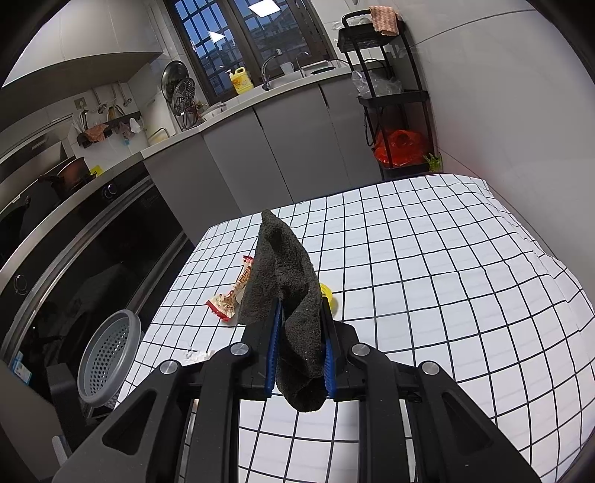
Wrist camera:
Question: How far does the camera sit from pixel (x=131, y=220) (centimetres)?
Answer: About 67.0 cm.

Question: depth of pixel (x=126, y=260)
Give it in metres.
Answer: About 0.630 m.

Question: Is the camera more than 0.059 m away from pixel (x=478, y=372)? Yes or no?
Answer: Yes.

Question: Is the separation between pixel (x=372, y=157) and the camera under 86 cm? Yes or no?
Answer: No.

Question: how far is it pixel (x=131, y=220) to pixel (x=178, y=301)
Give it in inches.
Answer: About 19.3 in.

